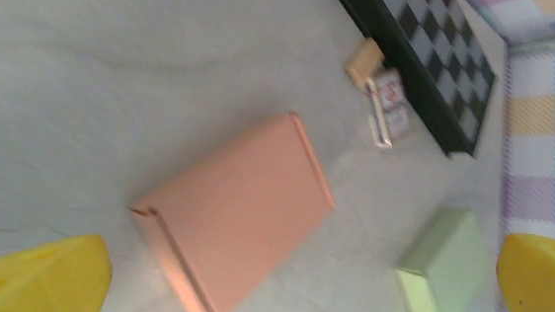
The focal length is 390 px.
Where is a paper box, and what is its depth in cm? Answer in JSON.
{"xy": [238, 217], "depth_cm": 29.5}
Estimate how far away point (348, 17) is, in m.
0.477
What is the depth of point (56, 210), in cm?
25.4
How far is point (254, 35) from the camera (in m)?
0.378
